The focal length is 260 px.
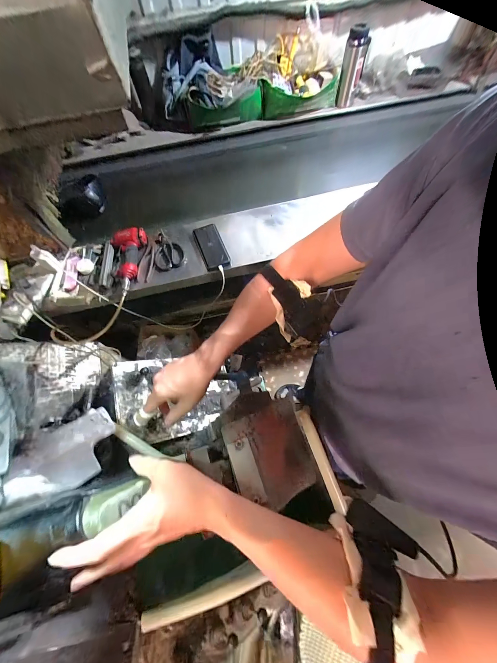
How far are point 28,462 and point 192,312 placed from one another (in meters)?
1.104

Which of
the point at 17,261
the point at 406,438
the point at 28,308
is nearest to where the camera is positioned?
the point at 406,438

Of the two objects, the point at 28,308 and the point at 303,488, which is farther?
the point at 28,308

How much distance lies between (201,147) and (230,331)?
0.984 metres

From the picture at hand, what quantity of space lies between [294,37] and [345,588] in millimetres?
1456

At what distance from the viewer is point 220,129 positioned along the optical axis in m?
1.052

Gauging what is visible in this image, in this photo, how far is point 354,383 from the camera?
35.3cm

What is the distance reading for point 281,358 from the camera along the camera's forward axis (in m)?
1.534

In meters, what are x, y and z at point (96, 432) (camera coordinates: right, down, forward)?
(-0.250, 0.165, 0.421)

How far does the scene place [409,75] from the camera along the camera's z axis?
1.024 meters

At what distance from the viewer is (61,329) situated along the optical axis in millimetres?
822

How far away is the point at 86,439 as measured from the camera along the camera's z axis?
406 millimetres

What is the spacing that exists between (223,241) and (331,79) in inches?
30.14

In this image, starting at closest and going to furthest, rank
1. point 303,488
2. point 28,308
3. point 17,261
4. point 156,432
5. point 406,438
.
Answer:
point 406,438 < point 303,488 < point 156,432 < point 28,308 < point 17,261

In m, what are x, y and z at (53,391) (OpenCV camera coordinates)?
(-0.558, 0.172, 0.733)

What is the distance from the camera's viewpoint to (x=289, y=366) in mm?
1506

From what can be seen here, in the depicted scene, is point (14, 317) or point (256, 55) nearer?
point (14, 317)

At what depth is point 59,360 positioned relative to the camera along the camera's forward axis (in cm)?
83.6

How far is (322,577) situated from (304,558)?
0.020 meters

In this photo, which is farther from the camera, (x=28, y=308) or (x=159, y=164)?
(x=159, y=164)

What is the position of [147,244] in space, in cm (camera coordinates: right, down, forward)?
(-33.8, -29.4, 86.1)

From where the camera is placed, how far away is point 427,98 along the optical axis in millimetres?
953

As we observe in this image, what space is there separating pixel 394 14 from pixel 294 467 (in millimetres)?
1462
